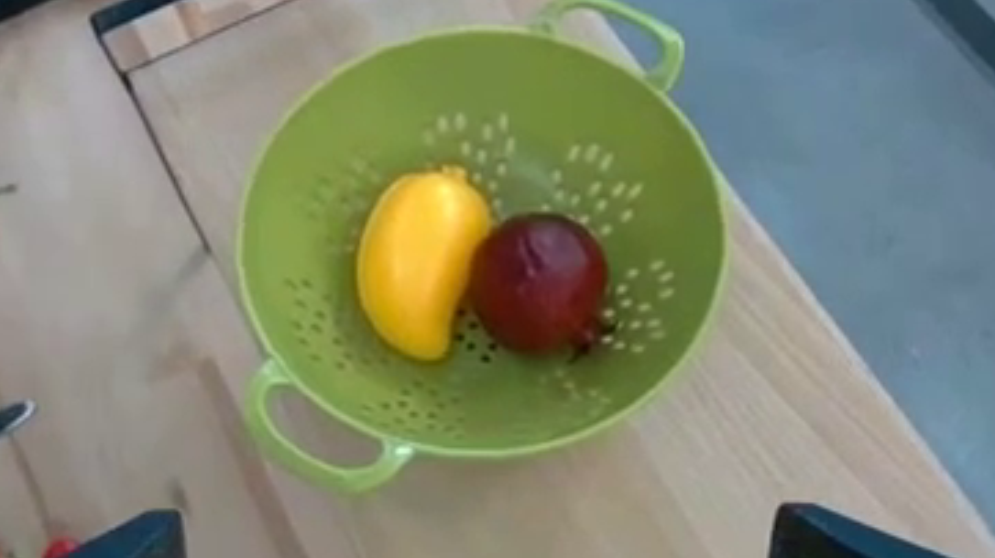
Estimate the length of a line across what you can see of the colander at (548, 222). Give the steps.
Actual size ~ 15.2 cm
Edges: (246, 302), (719, 177)
Size in pixels = sqrt((719 - 246)**2 + (302 - 177)**2) = 489 px
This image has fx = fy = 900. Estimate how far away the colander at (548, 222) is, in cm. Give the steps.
Depth = focal length * actual size / size in pixels = 900 * 15.2 / 489 = 28.0 cm
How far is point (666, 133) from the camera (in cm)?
29.0
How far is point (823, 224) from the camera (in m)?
1.483
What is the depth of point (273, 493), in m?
0.475
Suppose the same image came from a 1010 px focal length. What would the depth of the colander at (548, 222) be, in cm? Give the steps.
Depth = focal length * actual size / size in pixels = 1010 * 15.2 / 489 = 31.4 cm
